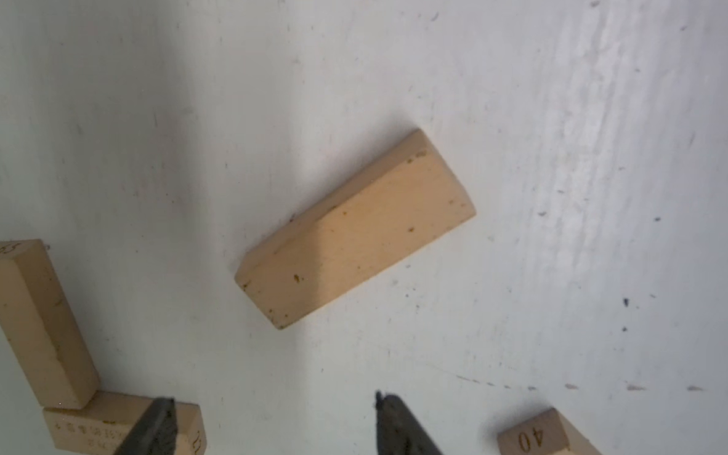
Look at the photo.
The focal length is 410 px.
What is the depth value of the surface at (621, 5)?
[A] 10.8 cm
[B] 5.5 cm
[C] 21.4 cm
A
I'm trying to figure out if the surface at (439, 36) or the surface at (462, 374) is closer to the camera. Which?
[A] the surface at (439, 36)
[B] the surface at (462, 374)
A
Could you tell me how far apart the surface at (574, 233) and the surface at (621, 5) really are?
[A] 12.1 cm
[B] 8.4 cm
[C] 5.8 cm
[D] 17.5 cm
C
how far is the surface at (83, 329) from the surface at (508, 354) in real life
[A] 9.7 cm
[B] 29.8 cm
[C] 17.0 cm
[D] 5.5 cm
C
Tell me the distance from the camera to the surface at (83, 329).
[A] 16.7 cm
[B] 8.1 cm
A
